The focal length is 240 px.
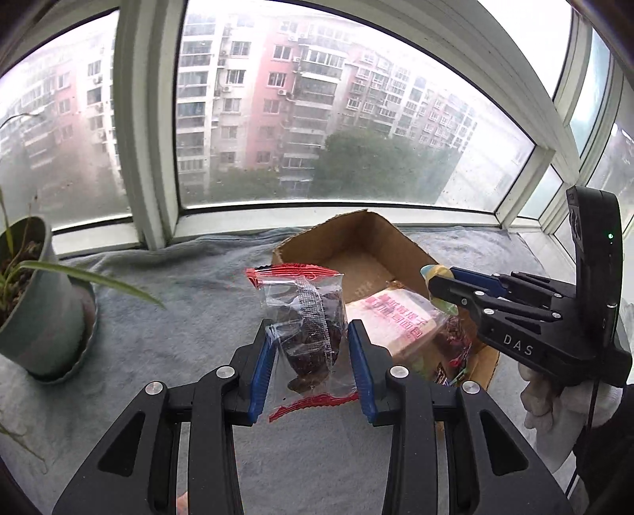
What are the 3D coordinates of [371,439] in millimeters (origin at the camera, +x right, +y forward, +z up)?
(58, 187, -170)

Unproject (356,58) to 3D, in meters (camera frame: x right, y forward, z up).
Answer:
(0.053, 0.215, 0.249)

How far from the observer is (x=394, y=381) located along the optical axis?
70 millimetres

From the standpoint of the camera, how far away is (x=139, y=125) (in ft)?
0.50

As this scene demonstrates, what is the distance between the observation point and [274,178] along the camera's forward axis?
1.056 ft

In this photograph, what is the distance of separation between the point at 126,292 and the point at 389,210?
434 mm

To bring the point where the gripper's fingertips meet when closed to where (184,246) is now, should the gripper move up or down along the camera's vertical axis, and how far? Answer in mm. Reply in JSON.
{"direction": "up", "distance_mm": 56}

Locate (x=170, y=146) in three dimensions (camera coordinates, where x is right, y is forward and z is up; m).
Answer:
(-0.159, 0.217, 0.132)

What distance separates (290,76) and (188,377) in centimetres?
33.5

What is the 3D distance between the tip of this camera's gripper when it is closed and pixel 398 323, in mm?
124

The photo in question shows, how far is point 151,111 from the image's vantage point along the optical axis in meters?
0.16

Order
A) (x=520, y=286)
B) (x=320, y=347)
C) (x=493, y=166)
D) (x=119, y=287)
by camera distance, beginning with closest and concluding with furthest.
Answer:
(x=320, y=347), (x=520, y=286), (x=119, y=287), (x=493, y=166)

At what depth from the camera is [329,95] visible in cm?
25.0

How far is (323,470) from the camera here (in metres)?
0.16

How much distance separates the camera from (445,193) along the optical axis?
47.0 cm

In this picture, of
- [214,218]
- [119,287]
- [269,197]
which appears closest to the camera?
[119,287]

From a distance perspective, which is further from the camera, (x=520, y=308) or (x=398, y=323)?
(x=398, y=323)

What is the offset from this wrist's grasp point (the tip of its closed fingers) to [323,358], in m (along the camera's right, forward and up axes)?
(0.005, -0.024, -0.009)

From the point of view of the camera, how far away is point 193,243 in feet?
0.92

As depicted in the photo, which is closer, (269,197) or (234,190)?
(234,190)

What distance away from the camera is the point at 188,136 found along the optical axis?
0.23 meters

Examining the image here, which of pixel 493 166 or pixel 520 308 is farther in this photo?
pixel 493 166

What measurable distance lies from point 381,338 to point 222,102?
0.972ft

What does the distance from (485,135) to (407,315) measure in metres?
0.44

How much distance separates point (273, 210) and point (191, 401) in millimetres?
311

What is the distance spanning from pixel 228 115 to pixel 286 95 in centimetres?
7.2

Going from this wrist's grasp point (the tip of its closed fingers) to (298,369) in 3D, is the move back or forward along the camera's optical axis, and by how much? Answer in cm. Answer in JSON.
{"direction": "back", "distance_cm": 3.1}
